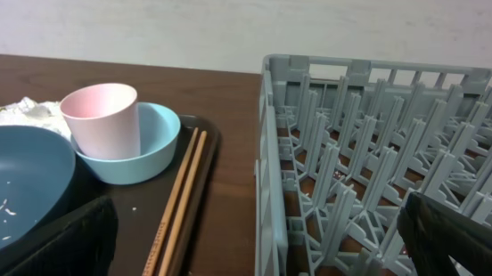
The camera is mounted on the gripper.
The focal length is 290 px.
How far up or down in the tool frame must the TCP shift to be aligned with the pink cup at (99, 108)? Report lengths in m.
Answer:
0.056 down
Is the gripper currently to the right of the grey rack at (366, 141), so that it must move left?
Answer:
no
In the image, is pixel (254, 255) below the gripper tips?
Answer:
yes
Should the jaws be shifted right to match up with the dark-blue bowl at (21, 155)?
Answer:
no
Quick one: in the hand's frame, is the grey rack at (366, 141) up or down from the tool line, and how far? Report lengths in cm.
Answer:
8.8 down
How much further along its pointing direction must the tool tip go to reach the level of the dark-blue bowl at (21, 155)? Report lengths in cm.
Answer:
19.7
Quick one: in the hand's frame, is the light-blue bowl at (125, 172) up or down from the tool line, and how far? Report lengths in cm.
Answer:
11.2 down
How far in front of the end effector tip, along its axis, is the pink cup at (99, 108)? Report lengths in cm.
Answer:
22.1
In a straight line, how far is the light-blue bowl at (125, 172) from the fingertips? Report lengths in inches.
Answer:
10.0
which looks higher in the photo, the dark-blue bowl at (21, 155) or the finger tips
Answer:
the dark-blue bowl at (21, 155)
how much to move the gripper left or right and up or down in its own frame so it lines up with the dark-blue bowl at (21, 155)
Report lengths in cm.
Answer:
25.9 to the left, then 10.2 down
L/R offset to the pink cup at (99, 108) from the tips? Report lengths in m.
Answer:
0.174 to the left
